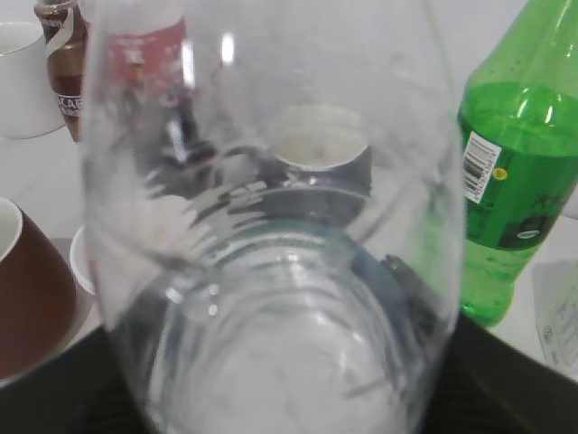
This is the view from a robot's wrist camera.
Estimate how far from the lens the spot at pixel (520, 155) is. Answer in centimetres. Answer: I'd estimate 18.6 centimetres.
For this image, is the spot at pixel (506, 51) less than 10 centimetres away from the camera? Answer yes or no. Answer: No.
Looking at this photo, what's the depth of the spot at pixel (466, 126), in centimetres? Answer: Roughly 20.2 centimetres from the viewpoint.
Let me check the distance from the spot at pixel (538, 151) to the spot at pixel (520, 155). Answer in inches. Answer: My estimate is 0.3 inches.
